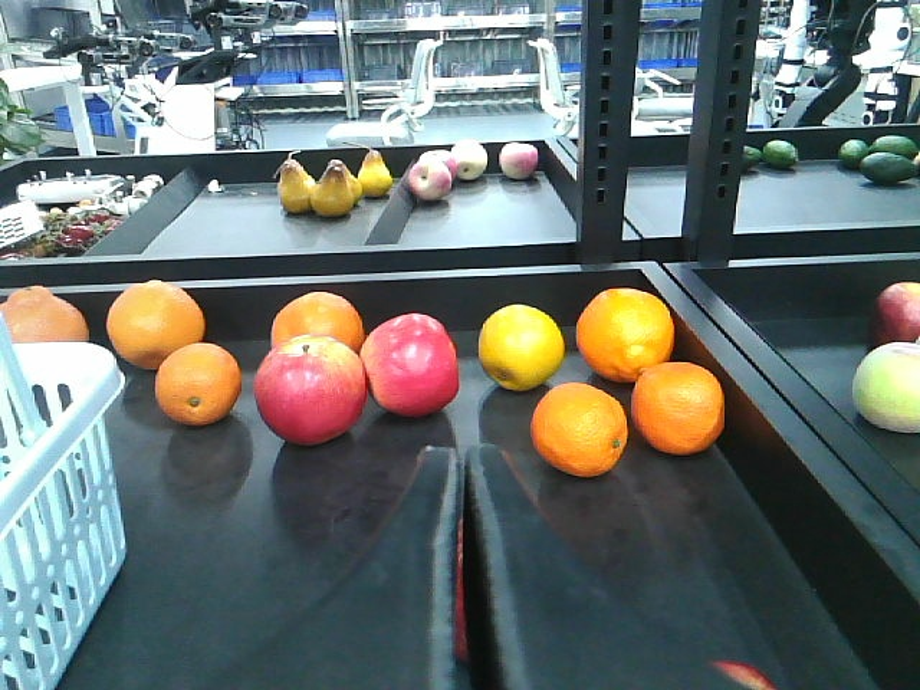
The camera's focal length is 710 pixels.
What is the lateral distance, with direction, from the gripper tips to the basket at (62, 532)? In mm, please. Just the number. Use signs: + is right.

-219

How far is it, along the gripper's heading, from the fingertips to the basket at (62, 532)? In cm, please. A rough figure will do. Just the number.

23

